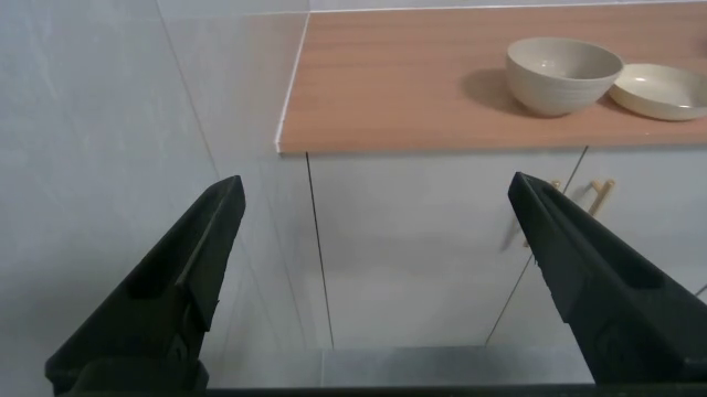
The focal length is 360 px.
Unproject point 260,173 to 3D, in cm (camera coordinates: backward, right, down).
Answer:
(-36.3, -9.5, -3.0)

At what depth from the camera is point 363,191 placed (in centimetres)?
47.4

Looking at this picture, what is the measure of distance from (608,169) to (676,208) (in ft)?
0.498

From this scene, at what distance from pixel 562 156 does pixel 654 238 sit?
261 mm

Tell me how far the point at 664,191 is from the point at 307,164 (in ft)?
1.554

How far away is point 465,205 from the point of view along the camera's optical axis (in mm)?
489

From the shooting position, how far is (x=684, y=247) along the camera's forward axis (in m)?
0.558

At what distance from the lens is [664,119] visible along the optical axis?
421mm

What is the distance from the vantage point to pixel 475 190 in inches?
18.51

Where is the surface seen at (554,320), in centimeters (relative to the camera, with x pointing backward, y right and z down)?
(-72.2, 40.6, 23.8)

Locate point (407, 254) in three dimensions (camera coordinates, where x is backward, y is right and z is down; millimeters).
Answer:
(-565, 84, 80)

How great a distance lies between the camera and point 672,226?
0.523m

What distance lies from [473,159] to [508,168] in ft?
0.161

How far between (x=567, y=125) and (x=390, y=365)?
67.0 centimetres

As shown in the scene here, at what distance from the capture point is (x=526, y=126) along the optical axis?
0.419 meters

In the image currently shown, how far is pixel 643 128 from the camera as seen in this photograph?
0.411 metres

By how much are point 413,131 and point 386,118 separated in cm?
4.4

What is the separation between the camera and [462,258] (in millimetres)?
570
